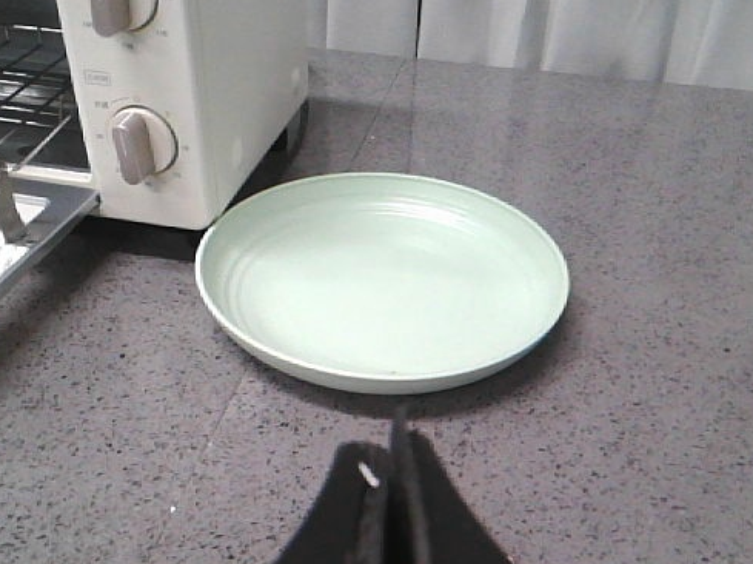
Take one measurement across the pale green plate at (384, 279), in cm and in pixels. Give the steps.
Physical span ≈ 18.9 cm
Edges: (196, 283), (568, 283)
Apparent span = 568 - 196 = 372 px
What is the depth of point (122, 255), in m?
0.446
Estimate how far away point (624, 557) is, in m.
0.290
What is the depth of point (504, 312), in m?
0.404
